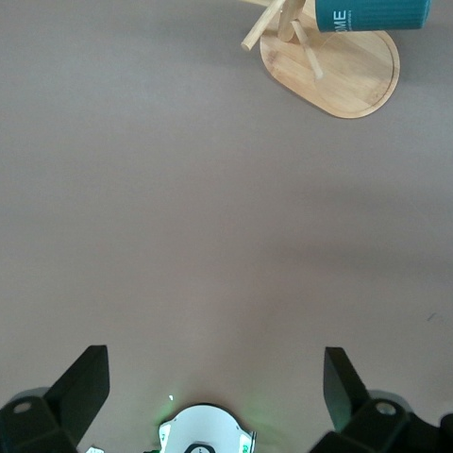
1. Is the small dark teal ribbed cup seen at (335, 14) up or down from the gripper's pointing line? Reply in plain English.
For pointing at the small dark teal ribbed cup seen at (335, 14), the required vertical shift in the gripper frame is up.
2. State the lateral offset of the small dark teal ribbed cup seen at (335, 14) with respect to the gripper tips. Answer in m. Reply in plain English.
Laterally, the small dark teal ribbed cup seen at (335, 14) lies away from the gripper tips by 0.101 meters to the right.
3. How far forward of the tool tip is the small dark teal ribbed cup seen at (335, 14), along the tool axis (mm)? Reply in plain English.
Only counting the approach direction, the small dark teal ribbed cup seen at (335, 14) is forward of the fingertip plane by 201 millimeters.
